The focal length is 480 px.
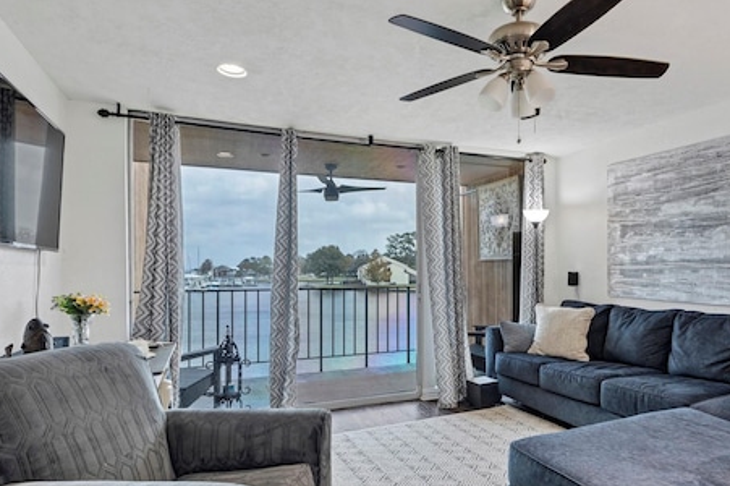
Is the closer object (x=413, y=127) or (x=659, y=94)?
(x=659, y=94)

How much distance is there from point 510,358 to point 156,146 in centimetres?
326

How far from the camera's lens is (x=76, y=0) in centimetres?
237

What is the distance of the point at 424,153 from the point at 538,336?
1980 millimetres

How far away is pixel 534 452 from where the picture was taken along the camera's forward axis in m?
1.85

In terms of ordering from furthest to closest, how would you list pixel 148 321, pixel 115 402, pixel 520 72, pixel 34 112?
pixel 148 321 → pixel 34 112 → pixel 520 72 → pixel 115 402

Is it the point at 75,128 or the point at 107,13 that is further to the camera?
the point at 75,128

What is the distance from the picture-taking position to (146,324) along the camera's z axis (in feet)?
12.2

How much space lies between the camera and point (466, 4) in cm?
218

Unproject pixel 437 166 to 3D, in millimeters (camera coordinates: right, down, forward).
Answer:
(713, -731, 4616)

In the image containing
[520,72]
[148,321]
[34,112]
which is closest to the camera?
[520,72]

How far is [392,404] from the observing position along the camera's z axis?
441cm

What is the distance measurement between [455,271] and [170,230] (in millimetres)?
2421

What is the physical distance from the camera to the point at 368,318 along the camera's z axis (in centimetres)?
549

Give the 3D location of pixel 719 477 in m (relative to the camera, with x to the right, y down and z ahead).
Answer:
(1.21, 0.80, 1.49)

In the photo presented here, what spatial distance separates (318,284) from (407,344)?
4.97 feet

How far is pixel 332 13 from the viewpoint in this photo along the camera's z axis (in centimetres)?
234

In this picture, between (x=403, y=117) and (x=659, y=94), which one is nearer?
(x=659, y=94)

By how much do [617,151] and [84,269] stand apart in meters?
4.45

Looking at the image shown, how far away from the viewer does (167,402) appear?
3056mm

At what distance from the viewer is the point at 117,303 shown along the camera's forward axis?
149 inches

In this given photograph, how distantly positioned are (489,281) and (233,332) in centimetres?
283

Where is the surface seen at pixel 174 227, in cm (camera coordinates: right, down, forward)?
(-141, -11, 386)
